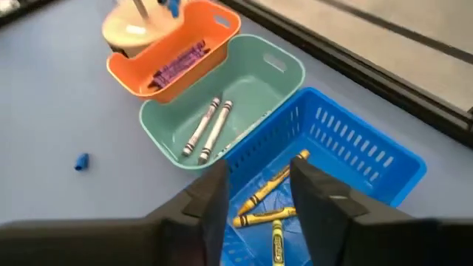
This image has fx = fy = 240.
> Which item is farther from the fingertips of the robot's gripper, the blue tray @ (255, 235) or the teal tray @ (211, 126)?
The teal tray
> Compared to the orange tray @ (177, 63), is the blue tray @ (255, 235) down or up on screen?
Down
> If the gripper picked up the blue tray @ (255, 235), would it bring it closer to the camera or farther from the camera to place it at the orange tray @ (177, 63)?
Farther
